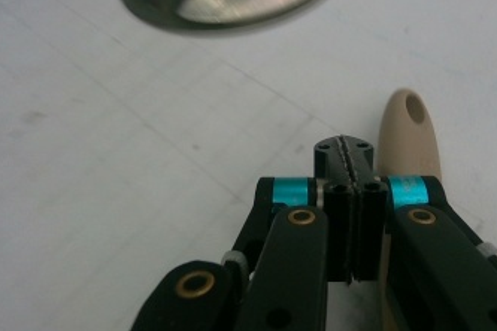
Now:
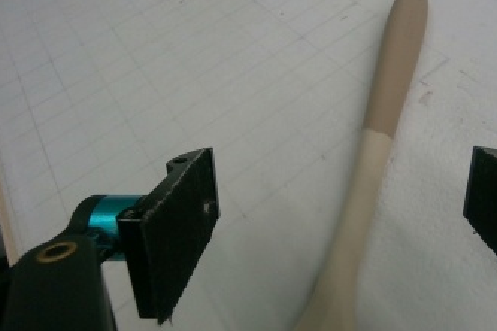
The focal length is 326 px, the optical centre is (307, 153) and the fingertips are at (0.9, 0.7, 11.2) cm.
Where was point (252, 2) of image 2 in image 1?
[144, 125]
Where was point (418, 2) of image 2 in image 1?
[420, 129]
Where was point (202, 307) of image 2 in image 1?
out of view
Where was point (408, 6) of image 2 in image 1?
[409, 137]
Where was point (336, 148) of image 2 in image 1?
out of view
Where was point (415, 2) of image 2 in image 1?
[416, 130]
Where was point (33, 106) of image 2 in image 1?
out of view
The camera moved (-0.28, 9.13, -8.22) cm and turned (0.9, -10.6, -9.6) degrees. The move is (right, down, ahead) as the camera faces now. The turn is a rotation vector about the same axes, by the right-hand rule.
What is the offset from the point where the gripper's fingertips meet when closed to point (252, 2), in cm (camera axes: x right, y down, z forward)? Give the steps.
In image 1: (144, 125)
Lens distortion: small
With the camera's turn undone = (144, 125) rotated by (-0.9, 10.6, 9.6) degrees = (220, 112)
Shift in y = 112 − 2 = 110 px
Pixels from centre = 112 − 153 = -41 px
Depth = (focal length × move down − pixels from centre × move ahead) / shift = (326 × 9.13 − (-41) × (-8.22)) / 110 = (2976.38 − 337.02) / 110 = 2639.36 / 110 = 24.0 cm
Right of the camera = (x − centre x) × depth / focal length = (252 − 307) × 24.0 / 326 = -4.0 cm
Down from the camera = (y − centre y) × depth / focal length = (2 − 153) × 24.0 / 326 = -11.1 cm
Offset = (right, down, depth) − fingertips = (-4.0, -11.1, 24.0) − (0.9, 0.7, 11.2) = (-4.9, -11.8, 12.8) cm
Between the fingers? no
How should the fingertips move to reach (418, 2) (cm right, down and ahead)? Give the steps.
In image 1: (420, 129)
Lens distortion: small
With the camera's turn undone = (420, 129) rotated by (-0.9, 10.6, 9.6) degrees = (495, 158)
Shift in y = 158 − 2 = 156 px
Pixels from centre = 158 − 153 = 5 px
Depth = (focal length × move down − pixels from centre × move ahead) / shift = (326 × 9.13 − 5 × (-8.22)) / 156 = (2976.38 − (-41.1)) / 156 = 3017.48 / 156 = 19.3 cm
Right of the camera = (x − centre x) × depth / focal length = (418 − 307) × 19.3 / 326 = 6.6 cm
Down from the camera = (y − centre y) × depth / focal length = (2 − 153) × 19.3 / 326 = -8.9 cm
Offset = (right, down, depth) − fingertips = (6.6, -8.9, 19.3) − (0.9, 0.7, 11.2) = (5.7, -9.6, 8.1) cm
Between the fingers? no
